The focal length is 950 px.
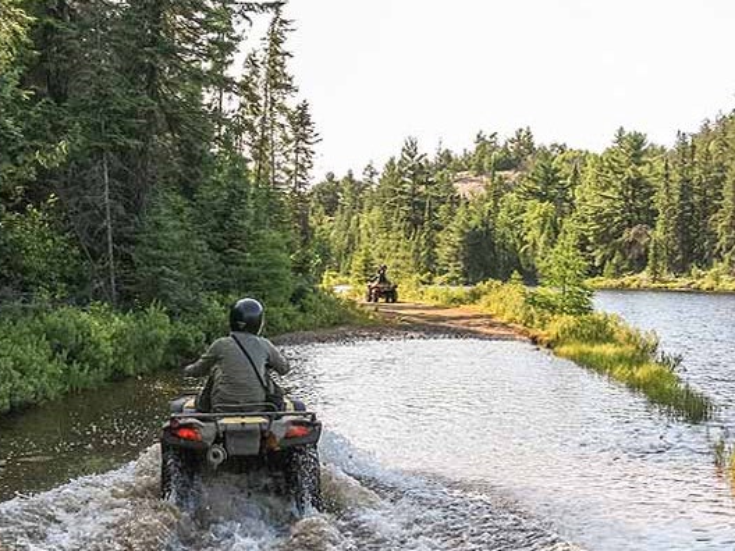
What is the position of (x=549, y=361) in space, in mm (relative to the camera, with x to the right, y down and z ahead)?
(5509, 2604, 28512)

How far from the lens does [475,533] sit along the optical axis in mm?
10000

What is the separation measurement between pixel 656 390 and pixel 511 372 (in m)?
5.48

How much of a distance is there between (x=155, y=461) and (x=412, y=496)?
3296mm

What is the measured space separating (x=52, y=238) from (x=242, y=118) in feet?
52.1

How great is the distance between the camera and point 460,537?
9852 millimetres

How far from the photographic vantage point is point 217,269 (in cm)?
3467

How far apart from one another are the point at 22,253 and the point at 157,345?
159 inches

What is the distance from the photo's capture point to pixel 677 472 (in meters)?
13.2

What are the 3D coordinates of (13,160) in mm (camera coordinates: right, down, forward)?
(-7959, -2613, 23053)

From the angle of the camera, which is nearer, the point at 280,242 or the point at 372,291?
the point at 280,242

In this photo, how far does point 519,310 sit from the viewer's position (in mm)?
44372

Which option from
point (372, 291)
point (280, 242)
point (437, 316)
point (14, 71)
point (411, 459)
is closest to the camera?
point (411, 459)

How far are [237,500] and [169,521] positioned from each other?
675 millimetres

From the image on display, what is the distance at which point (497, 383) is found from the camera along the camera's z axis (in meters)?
23.1

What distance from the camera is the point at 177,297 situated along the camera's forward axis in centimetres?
2852

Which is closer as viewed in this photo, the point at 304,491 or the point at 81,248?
the point at 304,491

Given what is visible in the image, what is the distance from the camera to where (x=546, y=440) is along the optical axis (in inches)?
619

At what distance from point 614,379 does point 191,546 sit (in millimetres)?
16407

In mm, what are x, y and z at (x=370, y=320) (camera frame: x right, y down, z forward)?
(217, 2045, 43448)

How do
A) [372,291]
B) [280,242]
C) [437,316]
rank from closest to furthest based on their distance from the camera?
[280,242]
[437,316]
[372,291]

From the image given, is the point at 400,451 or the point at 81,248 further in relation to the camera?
the point at 81,248

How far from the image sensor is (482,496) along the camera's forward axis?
1169 centimetres
